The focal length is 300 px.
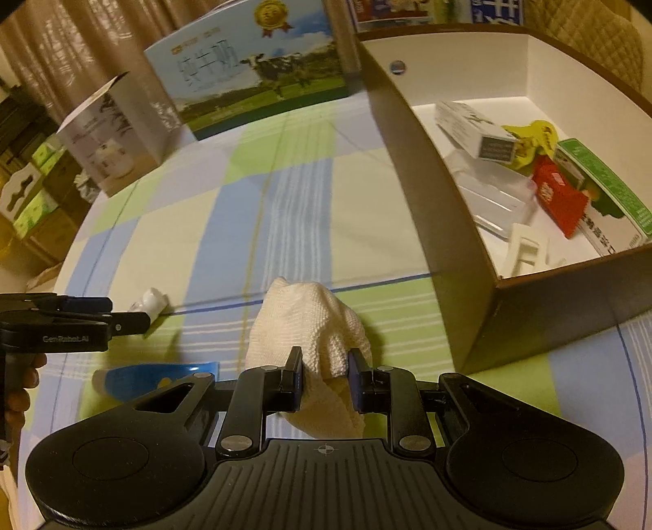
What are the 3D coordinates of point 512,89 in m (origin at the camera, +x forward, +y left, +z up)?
(0.306, -0.262, 0.272)

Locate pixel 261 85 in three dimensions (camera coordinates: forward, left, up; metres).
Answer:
(0.384, 0.097, 0.297)

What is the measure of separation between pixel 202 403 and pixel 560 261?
10.04 inches

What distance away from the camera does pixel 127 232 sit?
378 mm

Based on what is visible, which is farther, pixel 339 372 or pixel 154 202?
pixel 154 202

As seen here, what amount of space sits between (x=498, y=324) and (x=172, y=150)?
1.886 feet

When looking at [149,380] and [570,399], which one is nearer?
[570,399]

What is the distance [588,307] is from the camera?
4.15 inches

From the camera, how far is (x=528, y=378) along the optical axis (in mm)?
160

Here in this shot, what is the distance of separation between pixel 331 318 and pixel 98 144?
519mm

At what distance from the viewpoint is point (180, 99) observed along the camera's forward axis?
38.6 centimetres

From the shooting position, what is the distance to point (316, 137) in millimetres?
362

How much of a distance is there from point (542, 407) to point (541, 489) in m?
0.154

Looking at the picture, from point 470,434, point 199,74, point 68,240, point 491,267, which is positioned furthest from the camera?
point 68,240

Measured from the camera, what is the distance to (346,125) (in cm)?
36.0

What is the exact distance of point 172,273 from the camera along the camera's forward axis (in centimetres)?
30.0

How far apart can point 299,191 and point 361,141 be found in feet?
0.338

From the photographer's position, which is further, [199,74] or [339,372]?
[199,74]

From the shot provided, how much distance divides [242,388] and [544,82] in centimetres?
45.8

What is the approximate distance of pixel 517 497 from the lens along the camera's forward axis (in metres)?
0.036

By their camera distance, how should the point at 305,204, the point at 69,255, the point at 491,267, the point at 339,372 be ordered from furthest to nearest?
1. the point at 69,255
2. the point at 305,204
3. the point at 339,372
4. the point at 491,267

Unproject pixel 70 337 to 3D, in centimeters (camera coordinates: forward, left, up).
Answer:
(15.5, 17.7, -3.8)

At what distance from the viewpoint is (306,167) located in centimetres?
32.9
